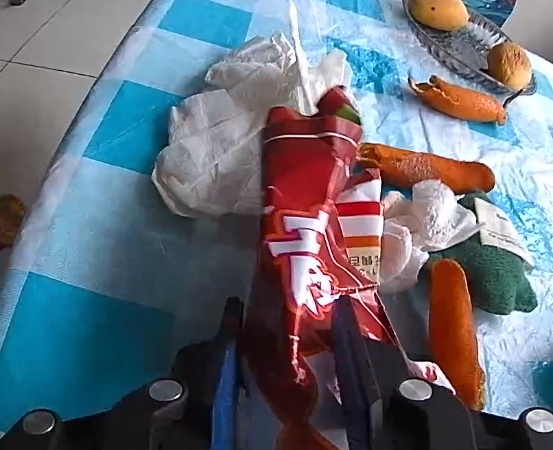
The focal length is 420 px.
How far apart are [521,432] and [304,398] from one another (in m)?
0.051

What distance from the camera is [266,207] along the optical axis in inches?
4.83

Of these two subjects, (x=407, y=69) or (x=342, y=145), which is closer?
(x=342, y=145)

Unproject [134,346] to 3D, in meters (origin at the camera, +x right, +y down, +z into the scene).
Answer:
(-0.046, 0.040, 0.128)

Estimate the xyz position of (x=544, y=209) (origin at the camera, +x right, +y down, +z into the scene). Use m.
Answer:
(0.178, -0.008, 0.242)

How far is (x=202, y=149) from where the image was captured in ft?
0.565

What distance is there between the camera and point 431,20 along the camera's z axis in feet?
1.093

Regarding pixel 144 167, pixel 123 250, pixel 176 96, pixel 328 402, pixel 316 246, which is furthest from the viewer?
pixel 176 96

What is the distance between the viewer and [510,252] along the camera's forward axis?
0.554 ft

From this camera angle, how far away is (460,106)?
25.4 cm

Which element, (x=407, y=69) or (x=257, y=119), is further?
(x=407, y=69)

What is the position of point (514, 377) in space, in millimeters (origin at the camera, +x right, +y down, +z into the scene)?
(107, 70, 161)

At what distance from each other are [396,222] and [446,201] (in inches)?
1.10

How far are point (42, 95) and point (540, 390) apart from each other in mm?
895

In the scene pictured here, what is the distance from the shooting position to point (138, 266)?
0.473ft

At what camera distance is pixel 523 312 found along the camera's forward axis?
185 millimetres

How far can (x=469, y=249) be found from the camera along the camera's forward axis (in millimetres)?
168

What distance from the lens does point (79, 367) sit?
118 mm

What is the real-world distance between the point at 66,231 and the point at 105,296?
30 mm

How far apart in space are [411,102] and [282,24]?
10.4 cm

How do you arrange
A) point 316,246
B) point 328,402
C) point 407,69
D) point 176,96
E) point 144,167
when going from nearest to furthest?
1. point 328,402
2. point 316,246
3. point 144,167
4. point 176,96
5. point 407,69

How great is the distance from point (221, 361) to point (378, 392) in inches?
1.35

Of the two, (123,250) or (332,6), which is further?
(332,6)
